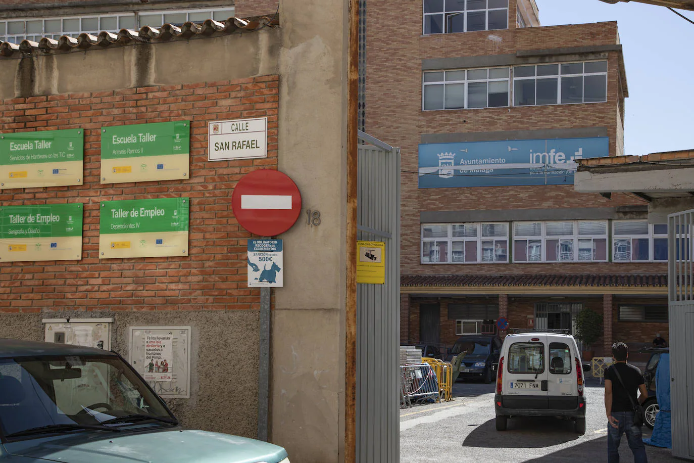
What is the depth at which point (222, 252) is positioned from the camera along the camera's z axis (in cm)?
816

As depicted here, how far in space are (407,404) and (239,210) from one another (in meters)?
14.3

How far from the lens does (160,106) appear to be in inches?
335

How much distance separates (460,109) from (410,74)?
345cm

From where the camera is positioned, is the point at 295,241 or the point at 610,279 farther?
the point at 610,279

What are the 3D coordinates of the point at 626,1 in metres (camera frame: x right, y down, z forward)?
(4.85, -3.99, 13.51)

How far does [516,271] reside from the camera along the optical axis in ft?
133

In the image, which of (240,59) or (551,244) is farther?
(551,244)

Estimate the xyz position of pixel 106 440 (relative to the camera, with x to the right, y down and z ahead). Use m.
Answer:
(-1.44, 1.25, 4.67)

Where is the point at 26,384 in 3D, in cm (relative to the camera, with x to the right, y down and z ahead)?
(-202, 96, 490)

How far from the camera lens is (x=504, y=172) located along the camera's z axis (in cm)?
4034

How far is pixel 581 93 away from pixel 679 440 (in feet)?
101

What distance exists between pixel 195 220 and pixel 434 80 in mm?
35620

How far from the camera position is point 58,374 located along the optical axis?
5.23 metres

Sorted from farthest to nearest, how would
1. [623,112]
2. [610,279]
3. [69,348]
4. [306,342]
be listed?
1. [623,112]
2. [610,279]
3. [306,342]
4. [69,348]

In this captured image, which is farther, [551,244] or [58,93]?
[551,244]

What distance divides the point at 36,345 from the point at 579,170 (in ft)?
40.6

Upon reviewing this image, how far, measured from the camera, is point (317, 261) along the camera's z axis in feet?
25.6

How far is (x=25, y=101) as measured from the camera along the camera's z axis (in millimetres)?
8930

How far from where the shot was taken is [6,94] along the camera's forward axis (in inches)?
355

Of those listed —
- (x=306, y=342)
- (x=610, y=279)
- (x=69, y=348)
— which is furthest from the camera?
(x=610, y=279)

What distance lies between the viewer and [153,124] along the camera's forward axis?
850cm

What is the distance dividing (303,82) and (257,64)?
1.95 feet
